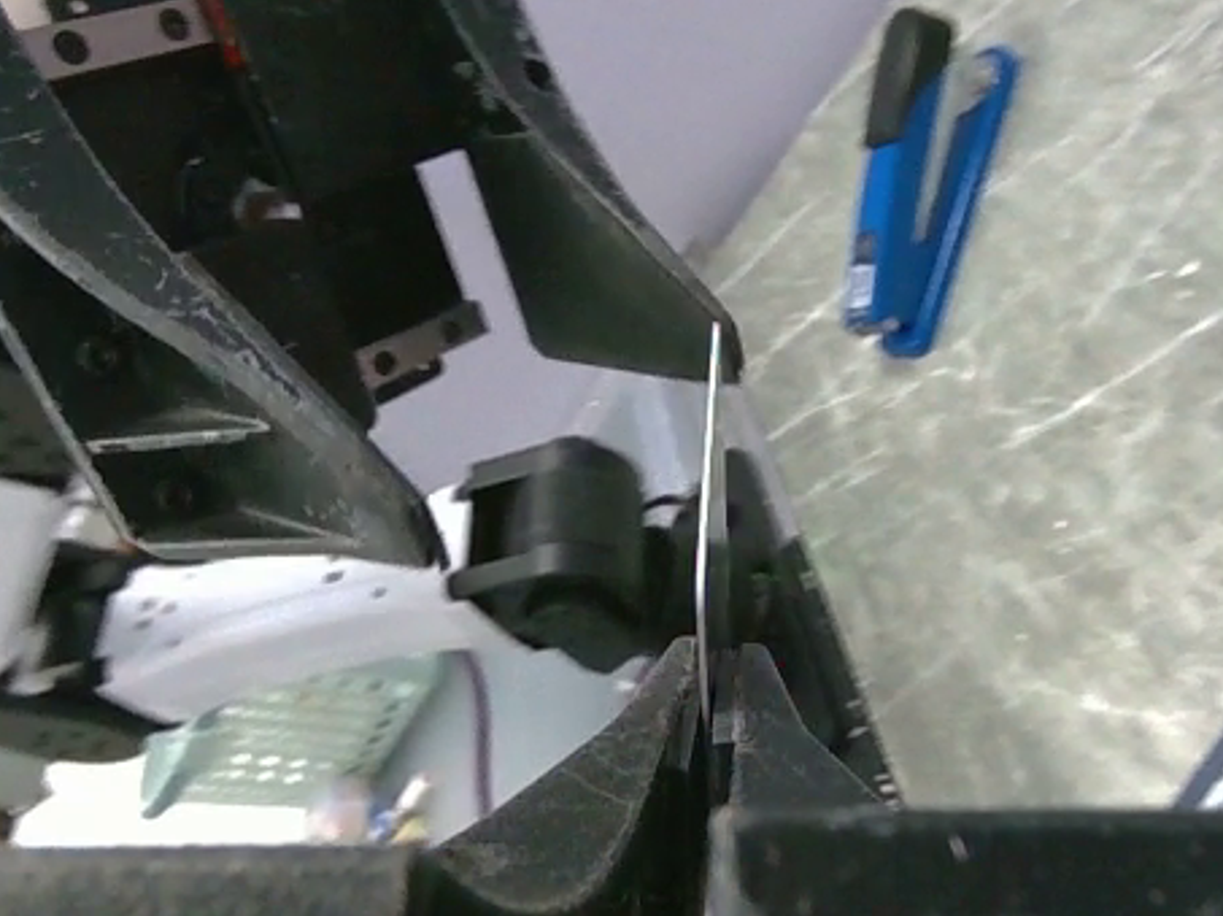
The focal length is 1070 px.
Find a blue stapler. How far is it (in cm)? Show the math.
Location: (938, 104)
Edge pixels: (863, 333), (955, 41)
Size in the image = √((955 - 863)² + (333 - 41)²) = 306 px
Physical size ≈ 13.8 cm
Distance = focal length × physical size / size in the image = 1070 × 13.8 / 306 = 48.3 cm
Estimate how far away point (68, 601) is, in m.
0.492
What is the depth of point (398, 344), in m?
0.252
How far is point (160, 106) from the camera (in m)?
0.212
